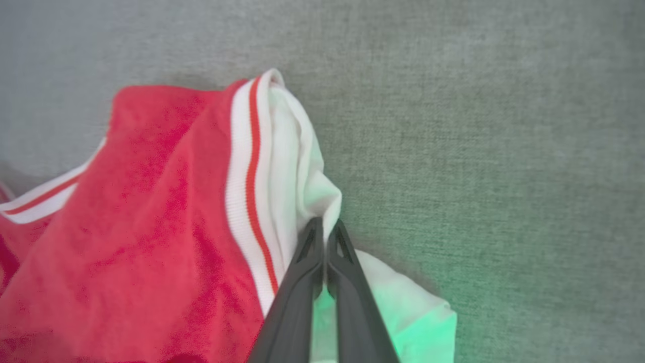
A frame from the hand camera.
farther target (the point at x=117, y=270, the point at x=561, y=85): the point at x=117, y=270
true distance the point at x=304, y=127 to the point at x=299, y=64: 35 mm
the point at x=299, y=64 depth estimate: 118 mm
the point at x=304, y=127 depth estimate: 105 mm
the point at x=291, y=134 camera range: 103 mm
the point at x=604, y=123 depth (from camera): 93 mm
